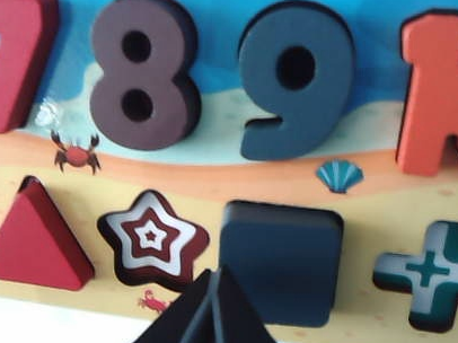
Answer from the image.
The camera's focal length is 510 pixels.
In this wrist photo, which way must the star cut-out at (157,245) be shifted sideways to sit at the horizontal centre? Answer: right
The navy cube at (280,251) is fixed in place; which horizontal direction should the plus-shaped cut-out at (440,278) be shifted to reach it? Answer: left
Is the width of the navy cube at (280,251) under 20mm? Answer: nope
